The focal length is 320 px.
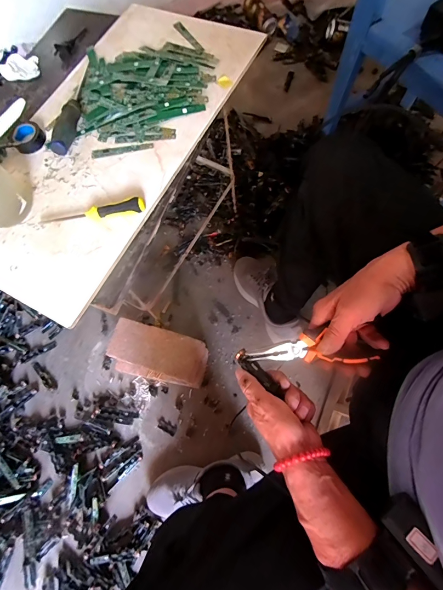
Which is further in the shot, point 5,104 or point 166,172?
point 5,104

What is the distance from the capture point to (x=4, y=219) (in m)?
0.442

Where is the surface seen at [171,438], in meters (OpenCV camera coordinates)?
(-0.117, 0.339, 0.749)

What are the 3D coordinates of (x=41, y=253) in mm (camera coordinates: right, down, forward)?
(-252, -59, 443)

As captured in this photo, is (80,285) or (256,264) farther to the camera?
(256,264)

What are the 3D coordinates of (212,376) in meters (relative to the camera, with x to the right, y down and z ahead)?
(-0.023, 0.205, 0.792)

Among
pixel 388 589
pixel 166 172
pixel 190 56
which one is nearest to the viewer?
pixel 388 589

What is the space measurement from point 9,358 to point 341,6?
151.6 cm

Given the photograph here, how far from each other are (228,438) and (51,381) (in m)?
0.480

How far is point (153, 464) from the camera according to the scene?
736 mm

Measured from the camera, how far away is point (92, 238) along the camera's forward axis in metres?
0.445

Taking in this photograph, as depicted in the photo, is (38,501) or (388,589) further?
(38,501)

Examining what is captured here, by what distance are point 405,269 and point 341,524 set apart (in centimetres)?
25.2

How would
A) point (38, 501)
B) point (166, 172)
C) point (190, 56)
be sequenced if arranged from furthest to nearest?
1. point (38, 501)
2. point (190, 56)
3. point (166, 172)

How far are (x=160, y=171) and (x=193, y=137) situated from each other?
0.250 ft

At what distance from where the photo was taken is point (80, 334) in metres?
0.858

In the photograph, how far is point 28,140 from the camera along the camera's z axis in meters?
0.503

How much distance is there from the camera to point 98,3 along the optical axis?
106.4 centimetres

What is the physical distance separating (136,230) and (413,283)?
351 millimetres

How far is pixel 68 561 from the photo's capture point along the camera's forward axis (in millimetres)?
681

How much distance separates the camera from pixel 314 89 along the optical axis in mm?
997

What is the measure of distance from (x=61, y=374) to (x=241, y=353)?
640mm

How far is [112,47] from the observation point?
56.6 cm
